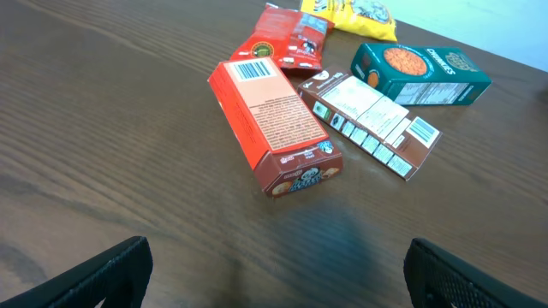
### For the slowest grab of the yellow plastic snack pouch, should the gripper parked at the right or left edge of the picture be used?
Left.

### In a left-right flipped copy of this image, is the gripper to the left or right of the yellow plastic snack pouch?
Right.

